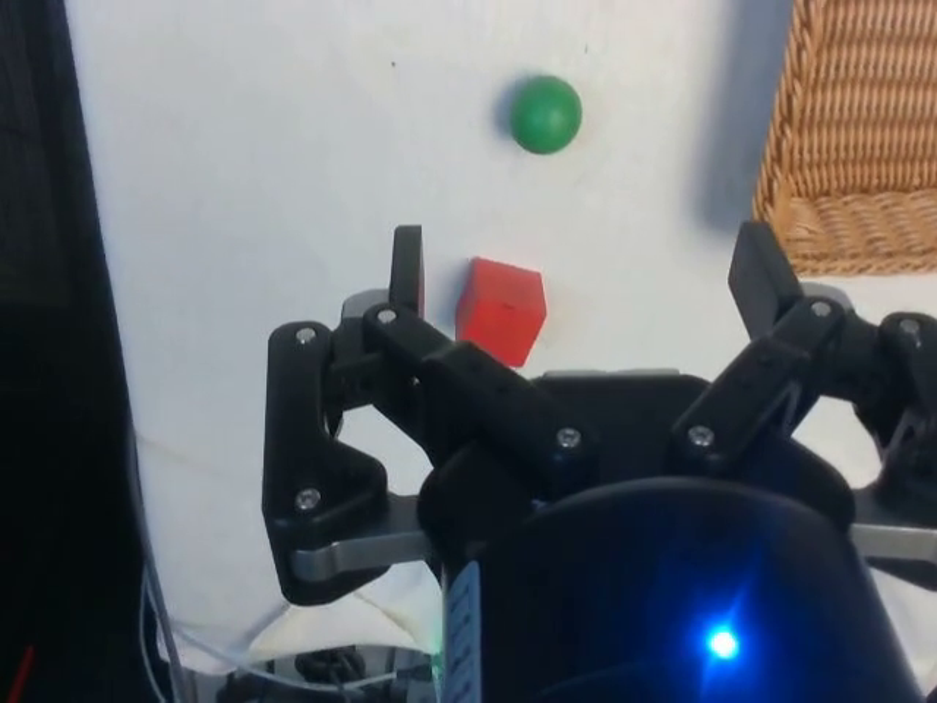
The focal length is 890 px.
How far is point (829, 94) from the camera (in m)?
0.534
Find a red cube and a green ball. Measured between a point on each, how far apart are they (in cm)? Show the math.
Red cube: pixel (502, 303), depth ~ 58.0 cm
Green ball: pixel (548, 109), depth ~ 51.1 cm
Offset in the image plane ~ 10.9 cm
Depth offset = 58.0 - 51.1 = 6.9 cm
Straight-line distance = sqrt(offset in the image plane**2 + depth offset**2) = sqrt(10.9**2 + 6.9**2) = 12.9 cm
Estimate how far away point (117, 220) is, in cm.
59.0
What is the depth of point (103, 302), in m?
1.600
